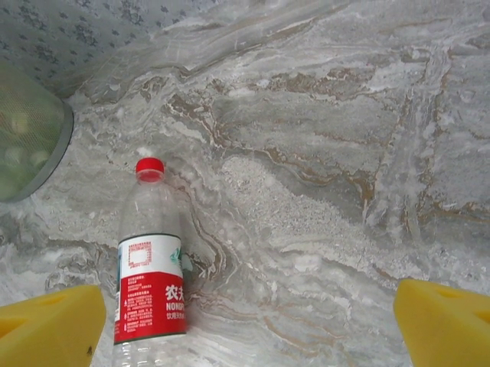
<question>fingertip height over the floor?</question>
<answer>18.0 cm.</answer>
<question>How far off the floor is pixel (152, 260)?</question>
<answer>5.6 cm.</answer>
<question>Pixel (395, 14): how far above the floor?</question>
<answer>0.0 cm.</answer>
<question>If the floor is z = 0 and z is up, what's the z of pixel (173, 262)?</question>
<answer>4.0 cm.</answer>
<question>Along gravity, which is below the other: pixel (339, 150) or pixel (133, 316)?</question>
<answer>Pixel (339, 150).</answer>
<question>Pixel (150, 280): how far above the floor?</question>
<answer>5.7 cm.</answer>
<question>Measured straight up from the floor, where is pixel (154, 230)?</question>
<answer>4.8 cm.</answer>
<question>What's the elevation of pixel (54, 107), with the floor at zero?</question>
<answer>3.8 cm.</answer>
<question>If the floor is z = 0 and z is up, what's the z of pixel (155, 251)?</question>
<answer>5.4 cm.</answer>
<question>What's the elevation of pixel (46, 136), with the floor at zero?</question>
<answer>3.7 cm.</answer>
